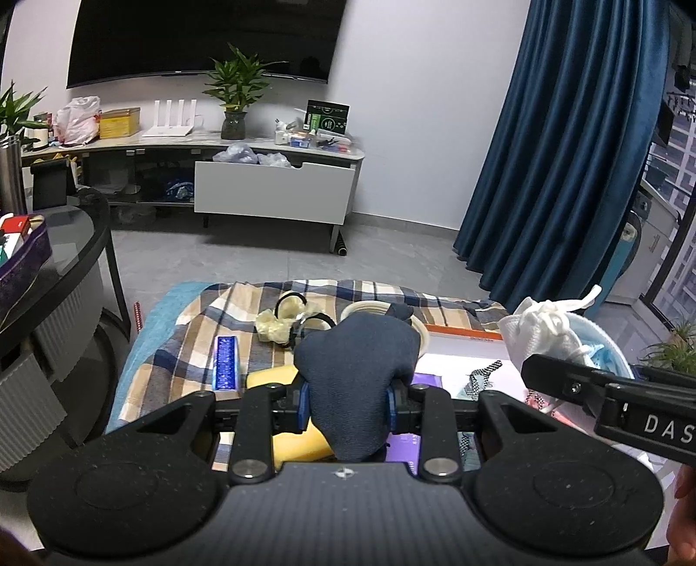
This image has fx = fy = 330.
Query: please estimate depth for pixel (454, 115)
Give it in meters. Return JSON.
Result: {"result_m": 1.447}
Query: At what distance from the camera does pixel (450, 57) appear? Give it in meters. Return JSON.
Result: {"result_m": 1.245}
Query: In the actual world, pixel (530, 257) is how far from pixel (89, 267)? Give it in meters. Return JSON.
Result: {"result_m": 1.400}
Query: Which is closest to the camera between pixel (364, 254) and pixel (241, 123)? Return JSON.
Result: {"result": "pixel (241, 123)"}
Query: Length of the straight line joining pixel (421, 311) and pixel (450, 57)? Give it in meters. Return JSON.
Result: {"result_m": 1.493}
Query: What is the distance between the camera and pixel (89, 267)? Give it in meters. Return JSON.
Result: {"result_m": 0.406}
